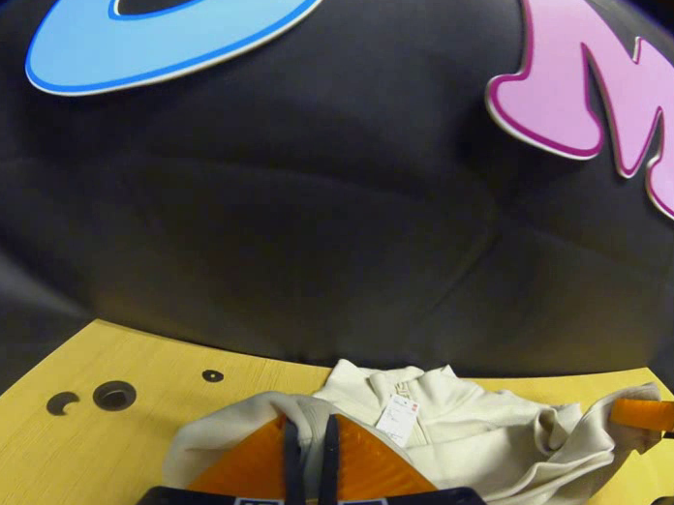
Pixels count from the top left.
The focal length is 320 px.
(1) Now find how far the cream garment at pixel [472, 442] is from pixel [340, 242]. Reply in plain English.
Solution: A string stretched from pixel [340, 242] to the cream garment at pixel [472, 442] would measure 26.4 cm.
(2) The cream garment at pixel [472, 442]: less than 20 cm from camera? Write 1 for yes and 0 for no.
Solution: 0
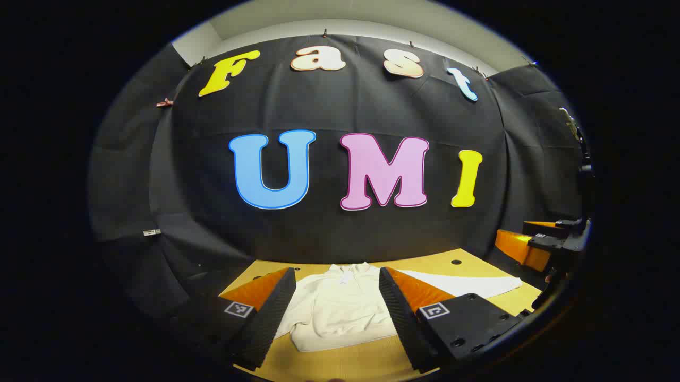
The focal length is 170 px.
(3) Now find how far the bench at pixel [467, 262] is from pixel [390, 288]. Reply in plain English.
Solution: A string stretched from pixel [390, 288] to the bench at pixel [467, 262] would measure 76.0 cm.
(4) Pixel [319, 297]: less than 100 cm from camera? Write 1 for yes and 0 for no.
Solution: 1
